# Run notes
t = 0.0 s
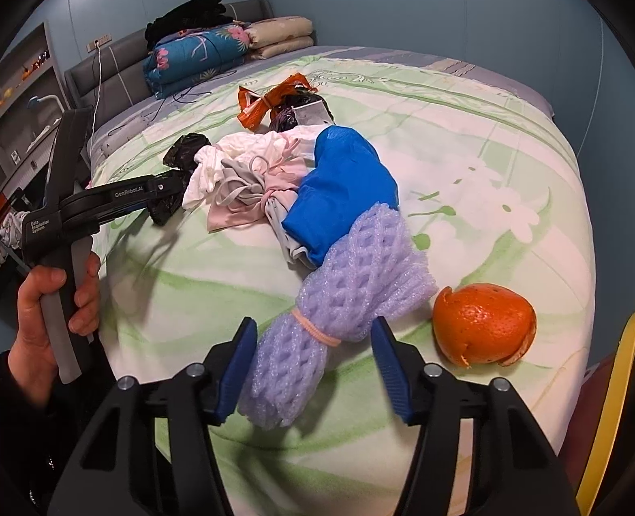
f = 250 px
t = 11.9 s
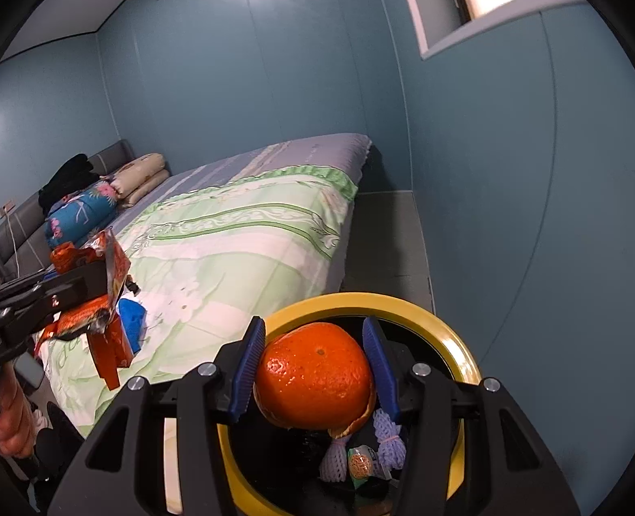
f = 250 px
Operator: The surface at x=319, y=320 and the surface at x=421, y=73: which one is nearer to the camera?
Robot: The surface at x=319, y=320
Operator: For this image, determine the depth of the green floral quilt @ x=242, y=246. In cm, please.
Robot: About 47.5 cm
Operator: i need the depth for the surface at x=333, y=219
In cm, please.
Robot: About 62.4 cm
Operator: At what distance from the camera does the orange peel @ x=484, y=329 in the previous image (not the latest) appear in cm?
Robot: About 9.4 cm
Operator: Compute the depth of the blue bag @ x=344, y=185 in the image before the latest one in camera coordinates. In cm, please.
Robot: About 15.2 cm
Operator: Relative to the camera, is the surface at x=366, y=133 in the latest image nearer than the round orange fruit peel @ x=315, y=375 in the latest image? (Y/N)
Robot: N
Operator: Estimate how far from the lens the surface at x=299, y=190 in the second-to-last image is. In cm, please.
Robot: About 17.7 cm
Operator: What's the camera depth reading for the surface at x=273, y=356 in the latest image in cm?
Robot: About 9.8 cm
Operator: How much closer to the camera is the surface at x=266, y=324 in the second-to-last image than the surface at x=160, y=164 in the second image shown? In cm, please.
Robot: 166.8 cm
